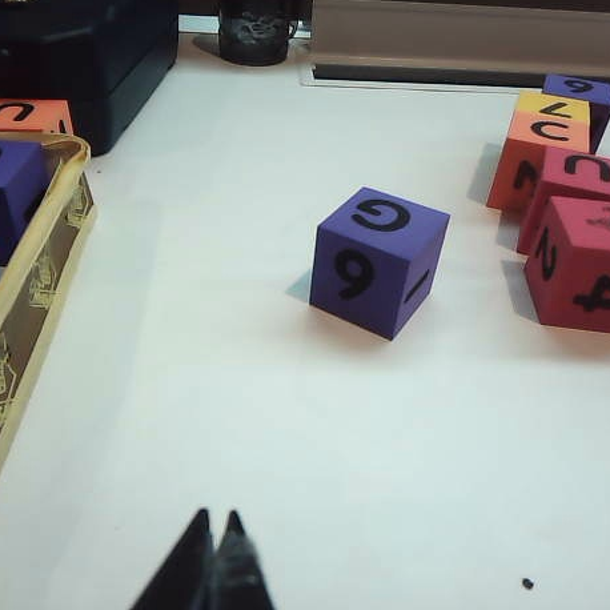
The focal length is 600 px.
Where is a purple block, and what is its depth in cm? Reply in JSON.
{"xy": [377, 251], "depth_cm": 28.2}
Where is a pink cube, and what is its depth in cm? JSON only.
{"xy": [600, 269], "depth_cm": 29.6}
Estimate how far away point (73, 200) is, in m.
0.337
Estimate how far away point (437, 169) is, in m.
0.460
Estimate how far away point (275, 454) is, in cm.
24.7
